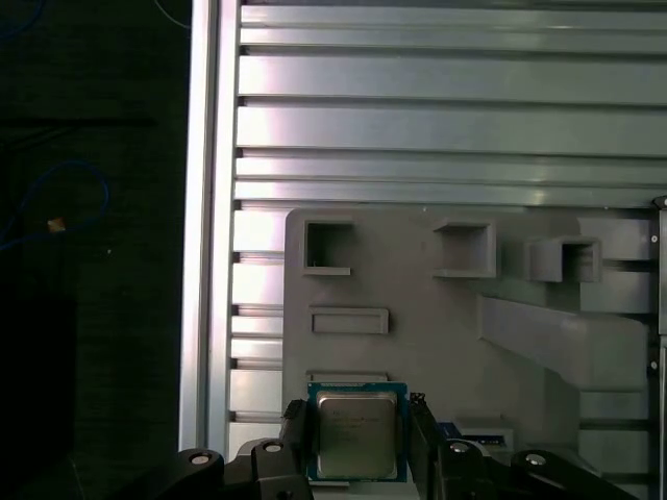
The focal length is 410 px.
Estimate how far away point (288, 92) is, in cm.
31.4
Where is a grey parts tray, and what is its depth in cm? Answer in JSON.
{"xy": [454, 304], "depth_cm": 30.1}
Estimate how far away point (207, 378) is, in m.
0.313
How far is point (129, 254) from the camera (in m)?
1.175
